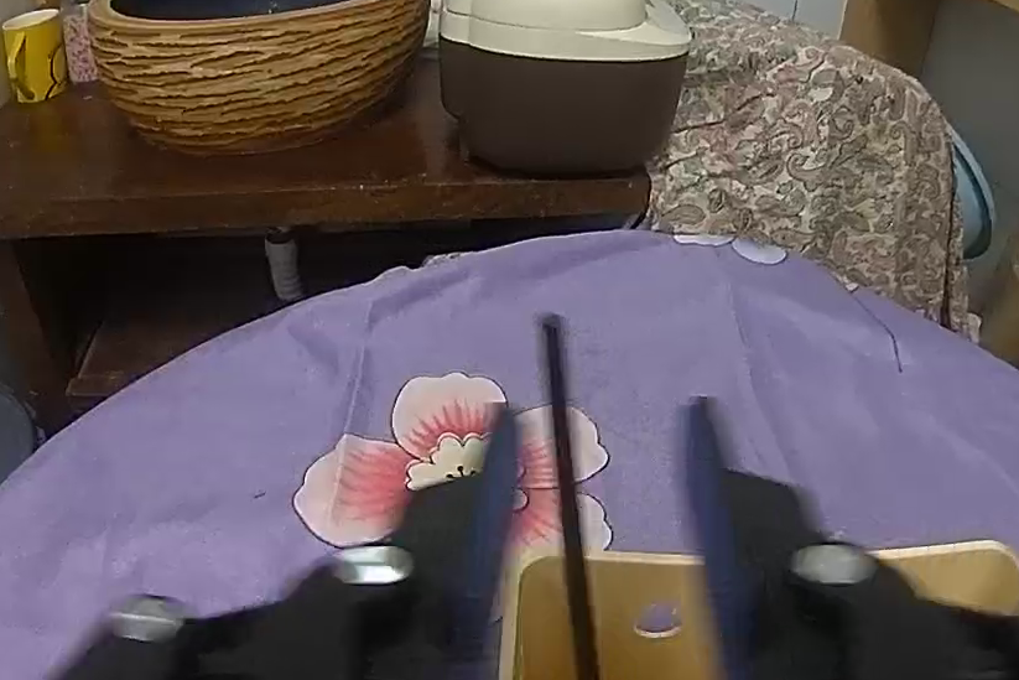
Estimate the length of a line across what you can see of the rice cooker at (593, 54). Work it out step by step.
Real span ≈ 21.9 cm
Endpoints: (438, 54), (686, 54)
Span in the image = 686 − 438 = 248 px
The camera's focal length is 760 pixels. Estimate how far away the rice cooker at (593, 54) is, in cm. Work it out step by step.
Depth = focal length × real span / span in the image = 760 × 21.9 / 248 = 67.1 cm
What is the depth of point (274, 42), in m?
0.606
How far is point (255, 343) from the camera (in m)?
0.428
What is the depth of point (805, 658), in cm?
7.2
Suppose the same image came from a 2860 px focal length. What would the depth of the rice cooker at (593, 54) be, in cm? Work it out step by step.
Depth = focal length × real span / span in the image = 2860 × 21.9 / 248 = 252.6 cm
